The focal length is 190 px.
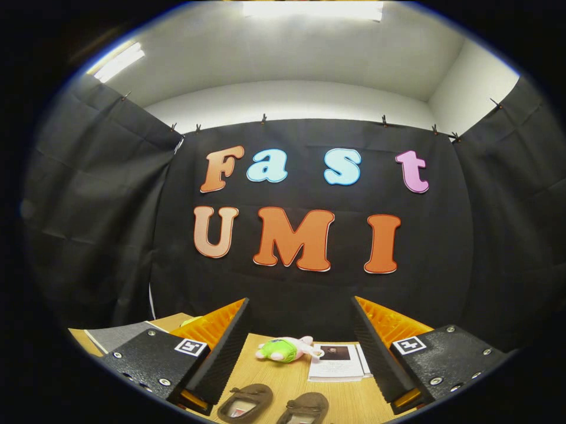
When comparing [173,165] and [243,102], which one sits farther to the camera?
[243,102]

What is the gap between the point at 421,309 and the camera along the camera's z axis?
63.8cm

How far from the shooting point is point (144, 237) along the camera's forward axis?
3.211 feet

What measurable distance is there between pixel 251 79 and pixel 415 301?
2772 millimetres

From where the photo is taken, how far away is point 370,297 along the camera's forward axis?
73.2cm

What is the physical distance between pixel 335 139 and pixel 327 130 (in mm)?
108

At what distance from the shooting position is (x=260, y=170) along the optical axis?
3.543 feet

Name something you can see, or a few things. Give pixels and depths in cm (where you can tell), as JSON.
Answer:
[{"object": "wooden table", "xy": [268, 377]}, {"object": "white printed booklet", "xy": [336, 361], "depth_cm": 42.6}]

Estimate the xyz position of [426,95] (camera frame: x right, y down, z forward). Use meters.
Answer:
(1.590, -1.613, 1.337)

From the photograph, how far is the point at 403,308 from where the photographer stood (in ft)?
2.199

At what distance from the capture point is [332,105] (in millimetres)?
1473

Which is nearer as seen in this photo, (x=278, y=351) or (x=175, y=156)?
(x=278, y=351)

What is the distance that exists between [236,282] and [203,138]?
1.205 meters

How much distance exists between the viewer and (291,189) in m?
0.994

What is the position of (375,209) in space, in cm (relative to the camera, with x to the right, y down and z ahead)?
(45.1, -1.5, 86.7)

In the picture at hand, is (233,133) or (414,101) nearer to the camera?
(233,133)

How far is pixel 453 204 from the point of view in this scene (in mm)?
762

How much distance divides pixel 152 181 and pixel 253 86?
5.300 feet
